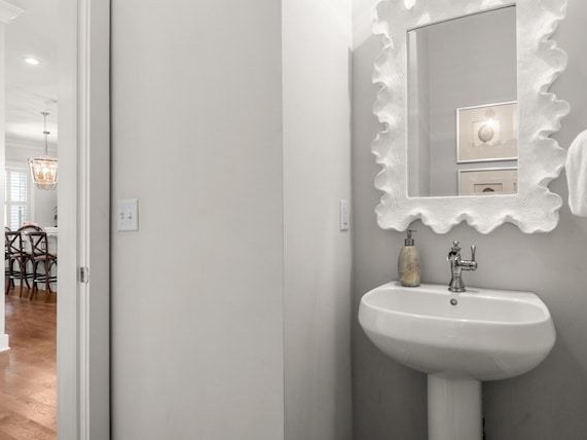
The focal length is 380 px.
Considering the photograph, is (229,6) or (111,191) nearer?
(229,6)

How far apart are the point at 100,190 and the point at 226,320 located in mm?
674

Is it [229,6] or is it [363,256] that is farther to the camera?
[363,256]

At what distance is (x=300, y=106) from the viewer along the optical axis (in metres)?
1.20

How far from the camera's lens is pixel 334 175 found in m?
1.48

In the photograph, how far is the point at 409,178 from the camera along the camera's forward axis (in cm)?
149

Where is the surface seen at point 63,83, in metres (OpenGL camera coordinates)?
(-0.83, 0.49, -1.37)

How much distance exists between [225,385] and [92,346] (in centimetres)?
52

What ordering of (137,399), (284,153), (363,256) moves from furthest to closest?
(363,256), (137,399), (284,153)

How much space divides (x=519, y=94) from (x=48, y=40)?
13.2 feet

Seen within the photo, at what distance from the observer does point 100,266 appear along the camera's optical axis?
1.37 meters

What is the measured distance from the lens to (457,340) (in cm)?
95

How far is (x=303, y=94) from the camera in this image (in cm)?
122

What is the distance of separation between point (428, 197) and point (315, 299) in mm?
600

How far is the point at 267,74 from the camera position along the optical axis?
1.10 meters

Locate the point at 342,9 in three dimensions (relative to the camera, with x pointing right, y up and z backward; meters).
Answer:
(0.20, 0.86, -1.55)

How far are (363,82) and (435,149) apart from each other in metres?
0.43

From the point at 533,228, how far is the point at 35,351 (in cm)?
374

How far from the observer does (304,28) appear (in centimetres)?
123

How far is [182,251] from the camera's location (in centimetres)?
125

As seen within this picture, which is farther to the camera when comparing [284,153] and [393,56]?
[393,56]

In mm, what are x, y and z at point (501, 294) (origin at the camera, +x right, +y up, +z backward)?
(697, -250, -1264)

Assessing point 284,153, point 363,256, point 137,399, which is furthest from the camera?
point 363,256
